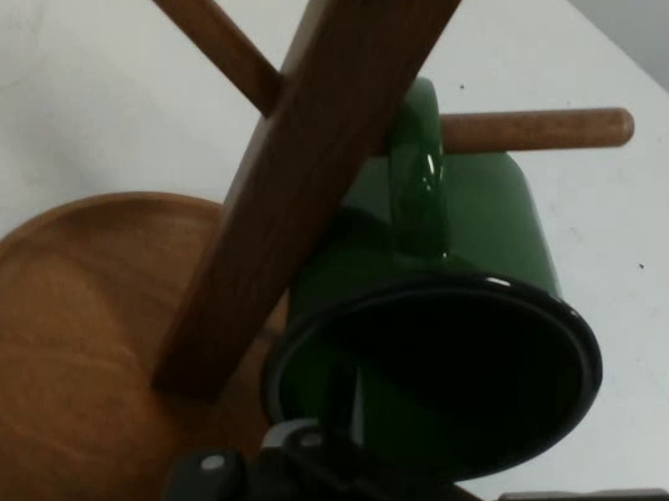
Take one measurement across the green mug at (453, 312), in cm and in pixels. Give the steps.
Actual size ~ 8.4 cm
Edges: (326, 235), (594, 398)
Size in pixels = sqrt((594 - 326)**2 + (398 - 235)**2) = 314 px
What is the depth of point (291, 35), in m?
0.41
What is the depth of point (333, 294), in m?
0.17
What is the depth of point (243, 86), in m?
0.16
